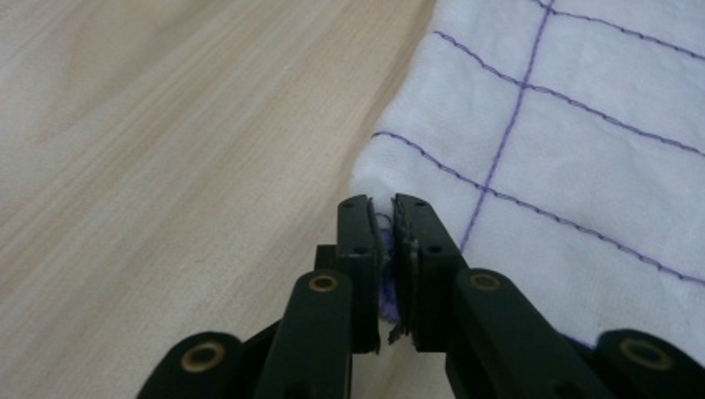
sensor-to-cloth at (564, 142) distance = 111 millimeters
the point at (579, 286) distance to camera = 95 millimeters
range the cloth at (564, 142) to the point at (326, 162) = 75 millimeters
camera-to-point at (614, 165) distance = 123 millimeters
